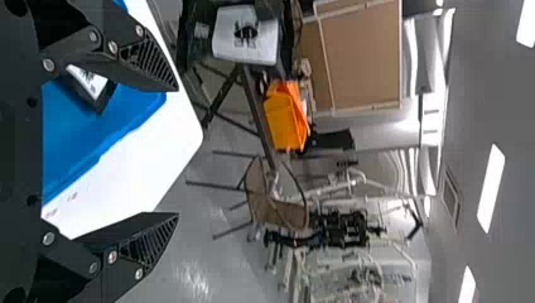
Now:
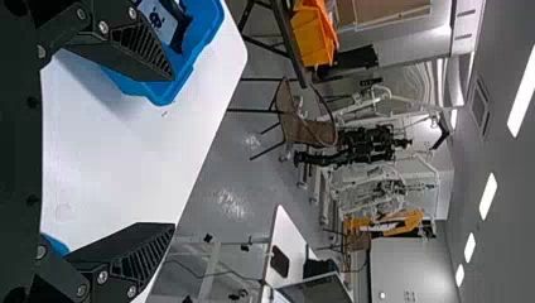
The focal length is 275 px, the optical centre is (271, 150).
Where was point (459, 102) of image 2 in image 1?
[431, 192]
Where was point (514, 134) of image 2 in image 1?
[485, 229]
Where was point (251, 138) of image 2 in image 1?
[219, 213]
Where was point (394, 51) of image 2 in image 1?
[369, 137]
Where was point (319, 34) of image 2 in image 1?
[291, 120]
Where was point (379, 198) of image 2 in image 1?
[354, 288]
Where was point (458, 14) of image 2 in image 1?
[425, 111]
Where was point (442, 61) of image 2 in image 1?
[413, 150]
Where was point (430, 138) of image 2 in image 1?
[404, 227]
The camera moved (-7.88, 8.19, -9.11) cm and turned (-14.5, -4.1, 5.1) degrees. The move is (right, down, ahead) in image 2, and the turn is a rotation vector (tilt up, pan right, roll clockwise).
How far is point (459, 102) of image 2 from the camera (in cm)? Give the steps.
In image 1: (431, 192)
Lens distortion: small
Without the rotation = (431, 192) rotated by (14.5, 4.1, -5.1) degrees = (459, 106)
Shift in y = 106 − 102 = 4 px, too small to triangulate
Depth ≈ 491.6 cm
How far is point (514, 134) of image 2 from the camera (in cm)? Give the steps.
In image 1: (485, 229)
Lens distortion: small
Without the rotation = (485, 229) rotated by (14.5, 4.1, -5.1) degrees = (514, 139)
Shift in y = 139 − 134 = 5 px, too small to triangulate
Depth ≈ 355.3 cm
